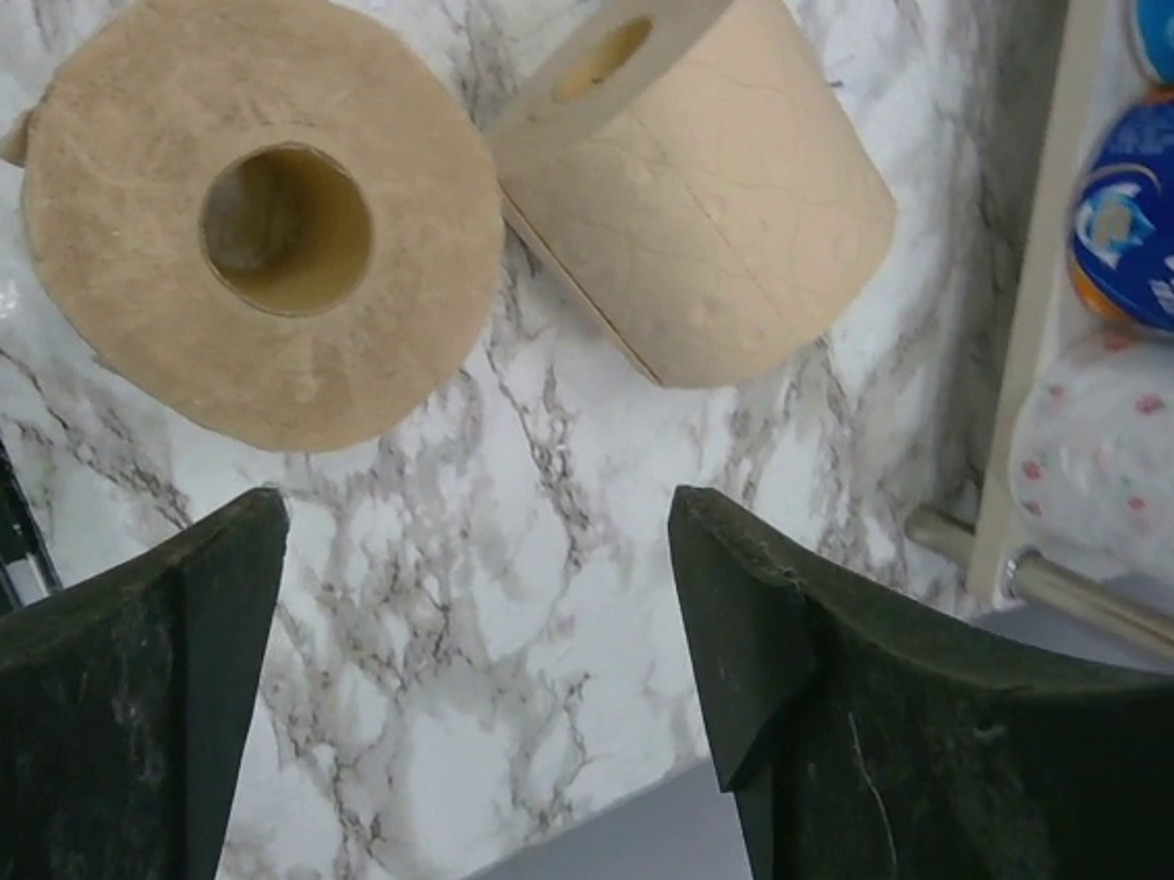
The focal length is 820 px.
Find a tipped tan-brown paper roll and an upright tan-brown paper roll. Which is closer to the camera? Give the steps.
Tipped tan-brown paper roll: at (708, 173), depth ≈ 24.1 cm
Upright tan-brown paper roll: at (264, 212), depth ≈ 29.1 cm
Depths: 24.1 < 29.1
Closer to the camera: tipped tan-brown paper roll
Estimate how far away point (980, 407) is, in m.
0.474
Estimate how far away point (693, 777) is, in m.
0.471
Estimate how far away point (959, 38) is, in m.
0.395
